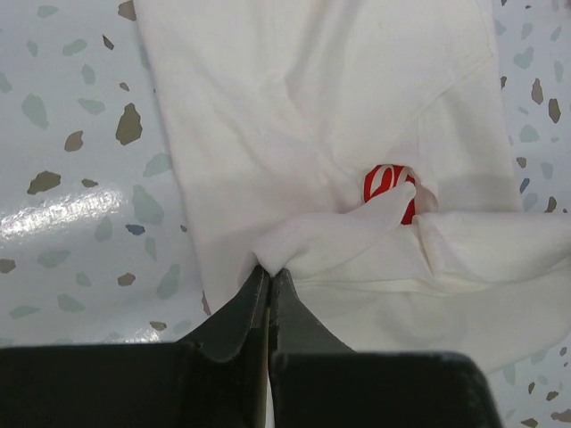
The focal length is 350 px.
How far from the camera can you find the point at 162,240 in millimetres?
218

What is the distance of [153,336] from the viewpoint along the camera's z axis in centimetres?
21.9

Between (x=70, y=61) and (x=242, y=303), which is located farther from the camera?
(x=70, y=61)

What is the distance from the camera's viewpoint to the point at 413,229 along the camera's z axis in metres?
0.213

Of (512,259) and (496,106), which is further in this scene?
(496,106)

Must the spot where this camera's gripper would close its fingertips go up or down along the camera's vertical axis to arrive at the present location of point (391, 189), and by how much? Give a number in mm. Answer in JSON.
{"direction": "up", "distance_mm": 42}

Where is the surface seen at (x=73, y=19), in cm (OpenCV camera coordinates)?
(-12.7, -11.5, 20.0)

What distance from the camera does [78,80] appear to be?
202 mm

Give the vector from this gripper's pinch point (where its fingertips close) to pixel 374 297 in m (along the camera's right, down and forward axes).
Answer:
(0.061, 0.026, 0.071)

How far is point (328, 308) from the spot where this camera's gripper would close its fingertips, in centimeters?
7.7

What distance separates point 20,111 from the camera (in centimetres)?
19.6

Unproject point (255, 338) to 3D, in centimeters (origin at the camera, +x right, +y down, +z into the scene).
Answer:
(-0.8, 2.7, 7.8)

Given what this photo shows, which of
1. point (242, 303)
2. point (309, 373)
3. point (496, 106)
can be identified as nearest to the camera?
point (309, 373)

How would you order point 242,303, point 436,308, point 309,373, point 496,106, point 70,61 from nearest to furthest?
point 309,373 → point 242,303 → point 70,61 → point 436,308 → point 496,106

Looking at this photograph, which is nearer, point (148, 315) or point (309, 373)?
point (309, 373)

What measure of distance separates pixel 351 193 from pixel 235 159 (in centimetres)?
8.4

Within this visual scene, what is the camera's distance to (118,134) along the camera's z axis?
20.9 centimetres

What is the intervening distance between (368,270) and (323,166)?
0.081 meters

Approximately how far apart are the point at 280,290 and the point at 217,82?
161mm

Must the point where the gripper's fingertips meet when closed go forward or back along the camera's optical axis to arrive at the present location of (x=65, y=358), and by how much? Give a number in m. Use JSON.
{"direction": "back", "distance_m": 0.116}

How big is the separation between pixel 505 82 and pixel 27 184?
1.130 ft

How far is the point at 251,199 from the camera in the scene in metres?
0.230

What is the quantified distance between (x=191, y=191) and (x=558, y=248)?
8.82 inches

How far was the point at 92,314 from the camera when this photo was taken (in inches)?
8.26

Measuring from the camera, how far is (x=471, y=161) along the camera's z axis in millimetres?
270

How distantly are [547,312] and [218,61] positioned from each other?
0.291 m

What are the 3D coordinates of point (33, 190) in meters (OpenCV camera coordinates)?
(-0.149, -0.015, 0.199)
